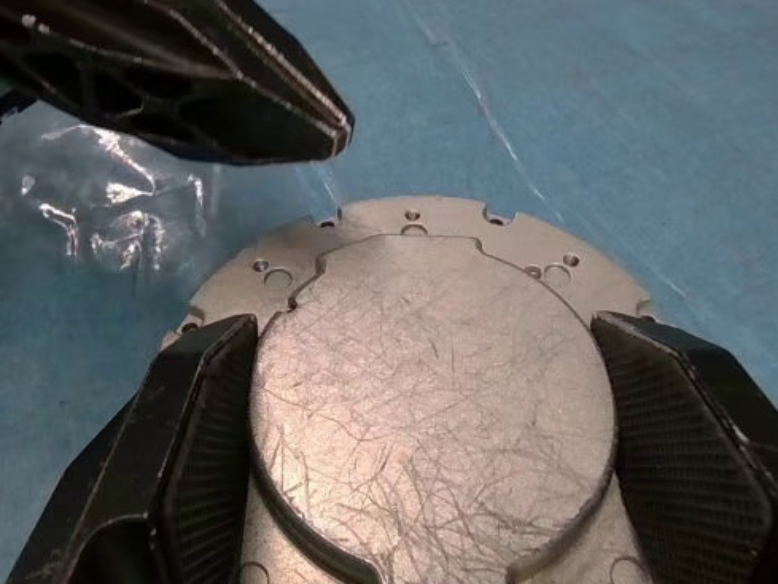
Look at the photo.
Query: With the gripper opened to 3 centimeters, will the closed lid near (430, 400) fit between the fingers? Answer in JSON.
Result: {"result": false}
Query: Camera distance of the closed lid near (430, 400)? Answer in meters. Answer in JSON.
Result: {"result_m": 0.090}
